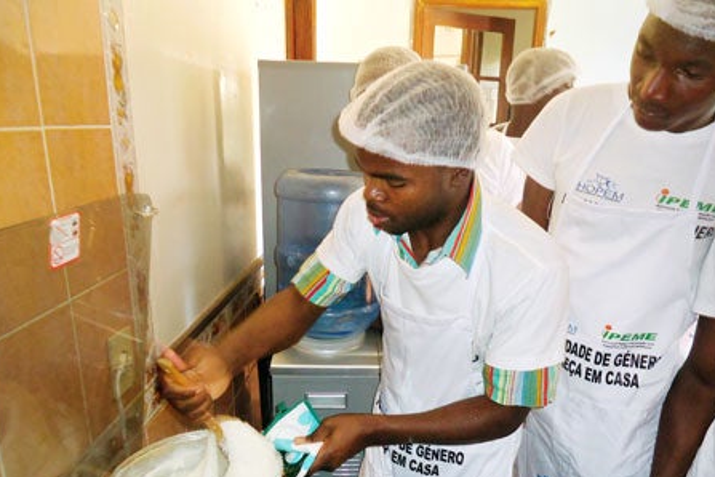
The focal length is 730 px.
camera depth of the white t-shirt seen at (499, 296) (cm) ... 123
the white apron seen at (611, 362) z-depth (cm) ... 138
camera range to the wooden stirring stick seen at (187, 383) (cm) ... 121
